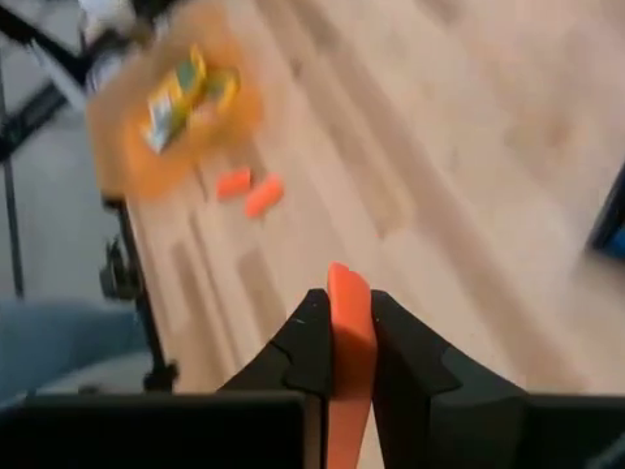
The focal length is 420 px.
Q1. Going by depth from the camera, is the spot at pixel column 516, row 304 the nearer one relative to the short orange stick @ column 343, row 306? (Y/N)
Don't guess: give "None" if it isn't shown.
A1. N

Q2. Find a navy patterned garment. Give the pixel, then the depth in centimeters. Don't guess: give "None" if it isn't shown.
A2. None

